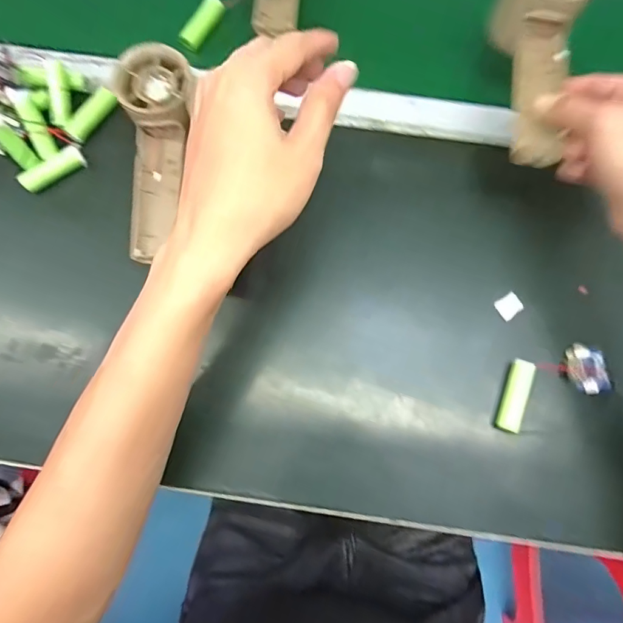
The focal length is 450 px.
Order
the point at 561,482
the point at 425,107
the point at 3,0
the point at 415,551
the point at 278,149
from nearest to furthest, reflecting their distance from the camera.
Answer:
the point at 278,149, the point at 561,482, the point at 425,107, the point at 415,551, the point at 3,0

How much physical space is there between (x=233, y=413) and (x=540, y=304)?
261 millimetres

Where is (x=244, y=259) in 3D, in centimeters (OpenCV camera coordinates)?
(-3.2, -2.6, 22.1)

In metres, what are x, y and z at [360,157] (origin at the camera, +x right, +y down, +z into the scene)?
(0.041, -0.126, 0.364)

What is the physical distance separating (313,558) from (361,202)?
331 millimetres

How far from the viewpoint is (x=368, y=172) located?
368 mm

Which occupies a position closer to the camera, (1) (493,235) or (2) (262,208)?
(2) (262,208)

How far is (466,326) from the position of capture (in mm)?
371

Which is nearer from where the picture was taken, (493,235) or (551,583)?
(493,235)

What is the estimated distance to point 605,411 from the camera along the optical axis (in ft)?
1.096

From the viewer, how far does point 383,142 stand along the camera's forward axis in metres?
0.360

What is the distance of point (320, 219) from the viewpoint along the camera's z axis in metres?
0.374

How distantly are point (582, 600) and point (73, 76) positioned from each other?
104.1cm

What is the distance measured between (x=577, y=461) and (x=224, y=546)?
34.2 cm

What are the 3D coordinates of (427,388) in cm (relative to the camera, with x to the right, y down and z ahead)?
(9.7, 6.3, 36.9)

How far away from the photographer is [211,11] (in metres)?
0.401

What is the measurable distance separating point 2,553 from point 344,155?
0.337 m

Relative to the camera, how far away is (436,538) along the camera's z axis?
453mm

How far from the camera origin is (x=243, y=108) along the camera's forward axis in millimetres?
202

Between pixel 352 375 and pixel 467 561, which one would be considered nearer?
pixel 352 375

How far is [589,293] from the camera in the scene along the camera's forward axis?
0.339 meters

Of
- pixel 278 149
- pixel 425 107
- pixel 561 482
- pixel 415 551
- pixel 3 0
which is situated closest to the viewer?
pixel 278 149

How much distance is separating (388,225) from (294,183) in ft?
0.589
